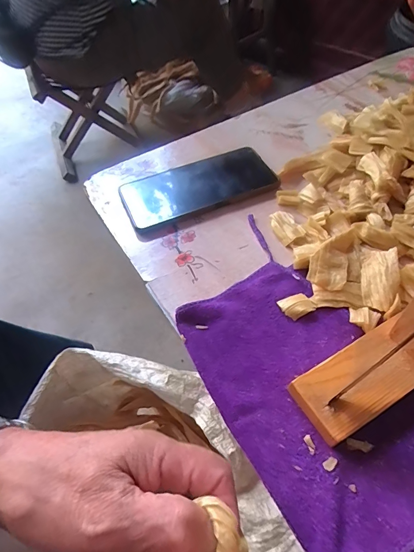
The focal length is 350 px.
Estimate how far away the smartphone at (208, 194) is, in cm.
38.9
